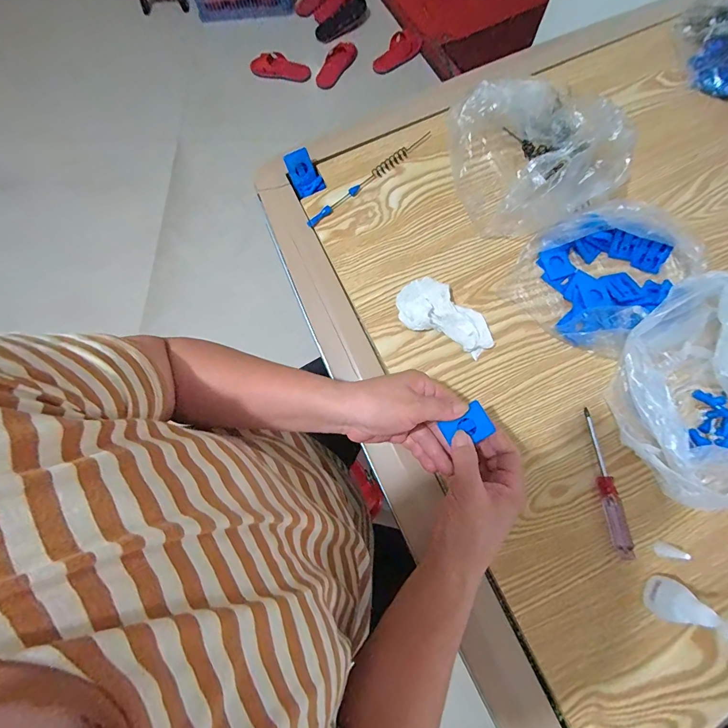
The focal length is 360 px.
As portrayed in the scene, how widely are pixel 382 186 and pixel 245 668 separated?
0.516m

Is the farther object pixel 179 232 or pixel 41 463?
pixel 179 232

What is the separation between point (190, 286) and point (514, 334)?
4.648 ft

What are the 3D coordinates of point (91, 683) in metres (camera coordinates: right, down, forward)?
(-0.110, 0.129, 0.146)

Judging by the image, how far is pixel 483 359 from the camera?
426 millimetres

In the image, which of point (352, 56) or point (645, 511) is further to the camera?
point (352, 56)

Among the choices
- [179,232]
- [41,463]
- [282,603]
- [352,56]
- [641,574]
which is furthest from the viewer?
[352,56]

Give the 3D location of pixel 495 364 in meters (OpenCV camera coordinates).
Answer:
(0.157, 0.001, 0.425)

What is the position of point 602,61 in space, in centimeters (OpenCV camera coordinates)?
(36.2, -45.9, 54.1)

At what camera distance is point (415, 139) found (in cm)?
51.3

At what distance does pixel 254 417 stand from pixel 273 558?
134 millimetres

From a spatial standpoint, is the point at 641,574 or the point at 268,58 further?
the point at 268,58

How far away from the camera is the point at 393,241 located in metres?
0.473

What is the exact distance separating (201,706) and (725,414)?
21.27 inches

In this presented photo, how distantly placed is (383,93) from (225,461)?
2.084 m

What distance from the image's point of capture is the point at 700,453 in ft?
1.224

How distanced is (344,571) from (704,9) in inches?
35.77

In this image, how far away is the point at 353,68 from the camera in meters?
1.701

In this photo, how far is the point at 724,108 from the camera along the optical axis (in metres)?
0.512

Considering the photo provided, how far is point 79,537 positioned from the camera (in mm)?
169

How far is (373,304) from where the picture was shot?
17.78 inches

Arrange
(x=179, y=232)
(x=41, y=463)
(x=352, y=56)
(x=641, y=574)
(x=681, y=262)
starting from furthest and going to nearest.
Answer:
1. (x=352, y=56)
2. (x=179, y=232)
3. (x=681, y=262)
4. (x=641, y=574)
5. (x=41, y=463)

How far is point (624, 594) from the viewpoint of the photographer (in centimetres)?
35.9
